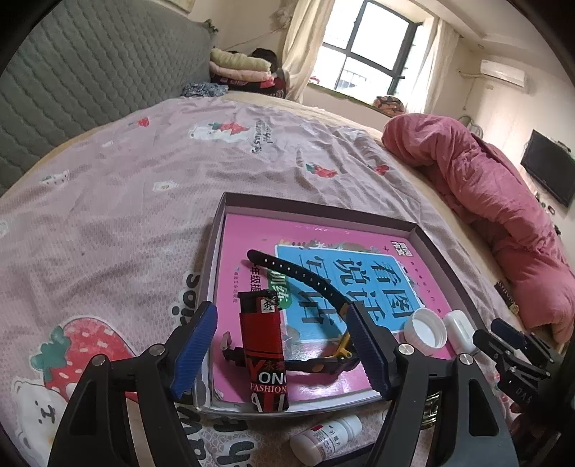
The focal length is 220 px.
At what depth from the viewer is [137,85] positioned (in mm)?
533

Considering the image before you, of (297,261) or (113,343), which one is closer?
(113,343)

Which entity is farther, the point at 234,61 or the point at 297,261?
the point at 234,61

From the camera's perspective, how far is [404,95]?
94.09 inches

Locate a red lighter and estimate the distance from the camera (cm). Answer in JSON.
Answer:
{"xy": [264, 353], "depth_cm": 11.7}

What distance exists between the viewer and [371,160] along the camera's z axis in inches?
23.89

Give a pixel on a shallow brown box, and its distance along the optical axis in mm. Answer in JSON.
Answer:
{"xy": [316, 208], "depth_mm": 283}

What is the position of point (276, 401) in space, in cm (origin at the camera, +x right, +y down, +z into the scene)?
(-0.4, 9.4, 11.1)

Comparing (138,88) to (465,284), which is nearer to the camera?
(465,284)

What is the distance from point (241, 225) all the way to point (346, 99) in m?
2.941

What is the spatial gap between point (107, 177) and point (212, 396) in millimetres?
326

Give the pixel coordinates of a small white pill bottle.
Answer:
[325, 440]

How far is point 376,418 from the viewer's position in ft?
0.434

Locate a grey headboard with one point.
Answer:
[72, 89]

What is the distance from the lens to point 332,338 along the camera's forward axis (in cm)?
17.3

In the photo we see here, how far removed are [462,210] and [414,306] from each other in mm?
638

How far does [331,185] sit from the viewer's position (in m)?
0.408

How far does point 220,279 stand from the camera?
19.1cm

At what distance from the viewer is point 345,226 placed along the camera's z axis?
0.303 m

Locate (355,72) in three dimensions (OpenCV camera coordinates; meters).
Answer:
(1.114, -2.707, 2.526)

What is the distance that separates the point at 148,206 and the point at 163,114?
0.457 meters

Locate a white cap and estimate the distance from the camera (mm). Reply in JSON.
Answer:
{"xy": [425, 327], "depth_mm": 190}
